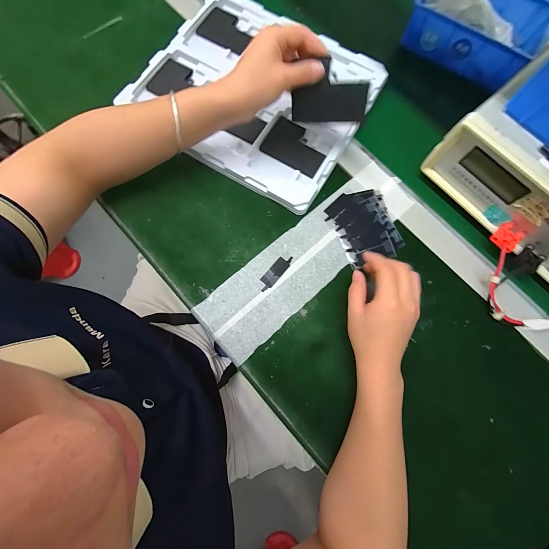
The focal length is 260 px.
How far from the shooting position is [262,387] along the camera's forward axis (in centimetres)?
31.3

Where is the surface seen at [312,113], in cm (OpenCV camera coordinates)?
(4.8, -20.0, 32.4)

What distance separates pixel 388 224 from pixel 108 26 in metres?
0.565

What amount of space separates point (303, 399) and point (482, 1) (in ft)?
2.125

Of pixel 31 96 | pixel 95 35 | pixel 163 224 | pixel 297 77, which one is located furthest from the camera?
pixel 31 96

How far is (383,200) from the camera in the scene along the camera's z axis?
37.8cm

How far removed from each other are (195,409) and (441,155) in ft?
1.478

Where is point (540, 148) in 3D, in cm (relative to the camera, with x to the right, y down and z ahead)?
(29.2, -13.8, 28.6)

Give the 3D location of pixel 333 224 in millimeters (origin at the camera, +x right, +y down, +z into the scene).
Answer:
(83, -71, 368)

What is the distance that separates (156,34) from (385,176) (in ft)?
1.578

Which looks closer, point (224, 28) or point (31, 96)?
point (224, 28)

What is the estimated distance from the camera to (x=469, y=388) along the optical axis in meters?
0.319

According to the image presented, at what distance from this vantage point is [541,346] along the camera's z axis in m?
0.334

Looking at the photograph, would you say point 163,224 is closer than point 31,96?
Yes

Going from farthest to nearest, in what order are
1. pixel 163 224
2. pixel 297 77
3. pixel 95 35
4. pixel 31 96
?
pixel 31 96 > pixel 95 35 > pixel 163 224 > pixel 297 77

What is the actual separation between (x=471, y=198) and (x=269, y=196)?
10.82 inches

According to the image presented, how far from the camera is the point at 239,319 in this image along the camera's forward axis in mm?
331

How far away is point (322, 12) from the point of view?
463 mm

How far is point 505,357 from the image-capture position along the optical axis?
332 millimetres

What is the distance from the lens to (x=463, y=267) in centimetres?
36.1

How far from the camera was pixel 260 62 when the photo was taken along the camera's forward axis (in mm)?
272

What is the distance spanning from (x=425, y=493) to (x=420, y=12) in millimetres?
655
